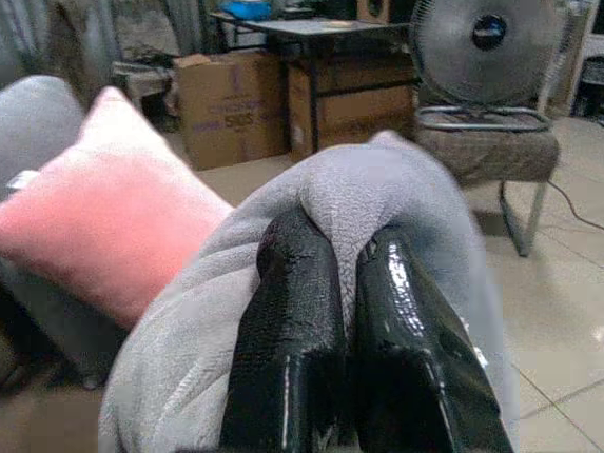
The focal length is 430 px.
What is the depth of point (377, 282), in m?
0.067
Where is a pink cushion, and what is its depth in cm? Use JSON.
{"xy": [90, 211], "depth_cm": 49.2}
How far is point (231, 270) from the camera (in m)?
0.108
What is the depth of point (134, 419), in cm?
9.2
